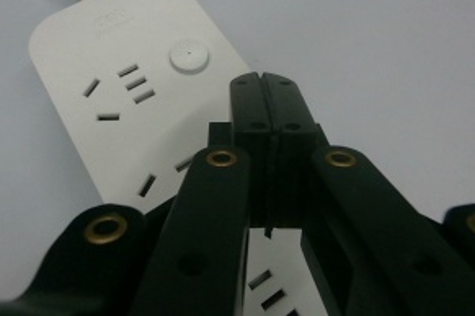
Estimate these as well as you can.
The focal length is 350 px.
The real-world width of the round button is close to 14 mm.
The distance from the camera to the round button is 132 mm.
